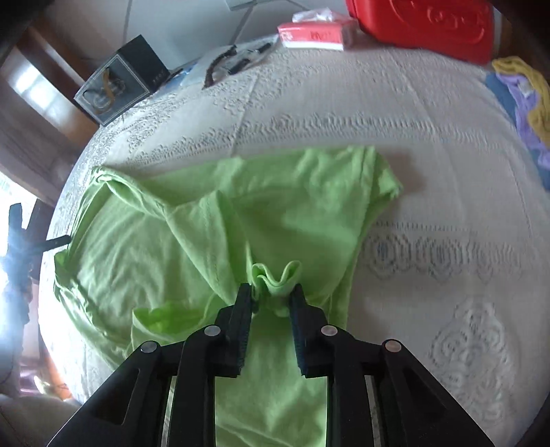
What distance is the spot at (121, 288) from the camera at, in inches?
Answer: about 7.6 in
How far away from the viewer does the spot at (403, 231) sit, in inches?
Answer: about 5.2 in
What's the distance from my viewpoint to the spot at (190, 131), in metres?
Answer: about 0.254 m
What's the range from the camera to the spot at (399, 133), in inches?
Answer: about 6.2 in
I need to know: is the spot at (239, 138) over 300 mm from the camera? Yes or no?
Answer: no
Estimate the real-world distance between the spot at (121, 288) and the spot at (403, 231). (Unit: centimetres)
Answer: about 28.2 cm
